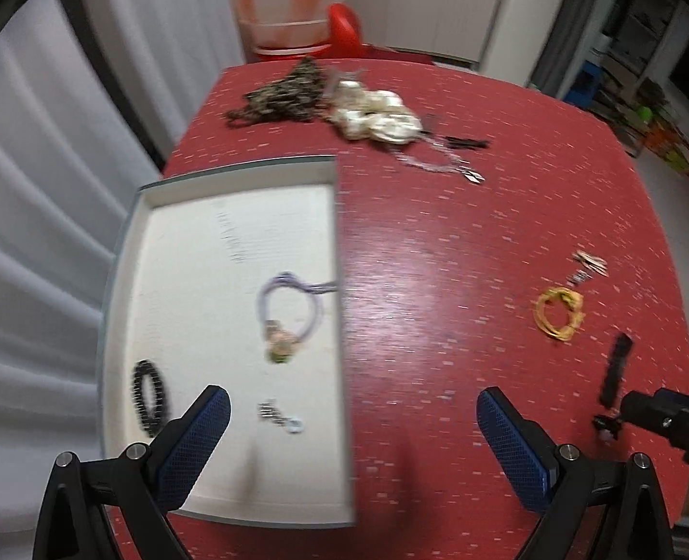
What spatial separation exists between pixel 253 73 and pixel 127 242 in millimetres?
341

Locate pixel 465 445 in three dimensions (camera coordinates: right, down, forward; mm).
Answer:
(93, 125, 189)

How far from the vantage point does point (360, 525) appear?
167 millimetres

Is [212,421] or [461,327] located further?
[461,327]

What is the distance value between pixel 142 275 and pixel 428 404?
0.925 ft

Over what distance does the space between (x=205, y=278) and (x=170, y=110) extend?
0.500 metres

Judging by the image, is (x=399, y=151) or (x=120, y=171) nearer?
(x=399, y=151)

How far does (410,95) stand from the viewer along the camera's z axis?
1.145 feet

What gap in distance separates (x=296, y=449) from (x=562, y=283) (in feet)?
0.935

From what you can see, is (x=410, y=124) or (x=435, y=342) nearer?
(x=435, y=342)

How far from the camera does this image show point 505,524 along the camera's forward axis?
15.7cm

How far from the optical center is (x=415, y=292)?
23.6 centimetres

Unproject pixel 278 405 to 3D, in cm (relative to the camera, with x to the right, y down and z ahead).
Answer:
(-4.9, 9.1, 20.0)

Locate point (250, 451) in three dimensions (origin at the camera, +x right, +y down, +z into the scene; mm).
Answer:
(-71, 125, 187)

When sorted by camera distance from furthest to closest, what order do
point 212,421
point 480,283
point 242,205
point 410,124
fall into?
point 410,124 > point 242,205 > point 480,283 > point 212,421

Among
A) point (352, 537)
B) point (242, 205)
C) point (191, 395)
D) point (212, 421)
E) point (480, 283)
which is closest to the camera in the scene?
point (212, 421)

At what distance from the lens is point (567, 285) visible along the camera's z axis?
0.238 meters

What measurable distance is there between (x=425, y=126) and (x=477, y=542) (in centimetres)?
42.8

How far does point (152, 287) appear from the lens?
23.9cm

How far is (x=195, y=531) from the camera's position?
158 mm

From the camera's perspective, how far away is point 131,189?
16.46 inches

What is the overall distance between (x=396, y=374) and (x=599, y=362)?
0.215 metres

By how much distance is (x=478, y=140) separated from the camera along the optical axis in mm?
305
